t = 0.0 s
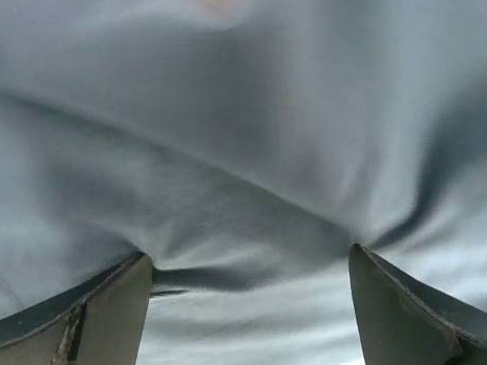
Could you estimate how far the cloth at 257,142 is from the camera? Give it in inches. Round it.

5 in

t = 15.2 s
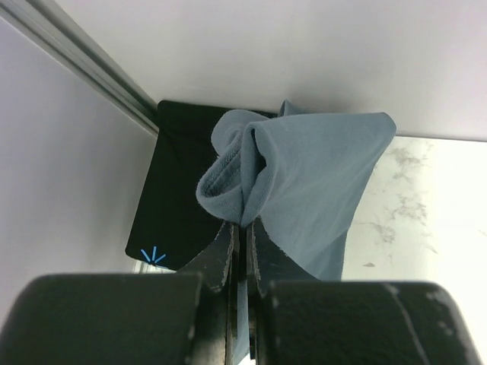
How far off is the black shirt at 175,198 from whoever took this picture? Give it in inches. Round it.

16 in

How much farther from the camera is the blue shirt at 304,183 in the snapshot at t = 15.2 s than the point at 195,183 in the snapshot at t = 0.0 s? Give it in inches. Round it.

2 in

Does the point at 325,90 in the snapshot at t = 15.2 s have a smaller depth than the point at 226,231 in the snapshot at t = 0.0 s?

no

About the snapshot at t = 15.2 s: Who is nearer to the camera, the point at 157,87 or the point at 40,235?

the point at 40,235

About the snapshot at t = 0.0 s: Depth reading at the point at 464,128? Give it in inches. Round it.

5 in

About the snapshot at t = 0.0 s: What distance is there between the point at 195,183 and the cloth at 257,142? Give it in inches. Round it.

1 in

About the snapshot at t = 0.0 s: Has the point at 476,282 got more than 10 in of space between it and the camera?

no

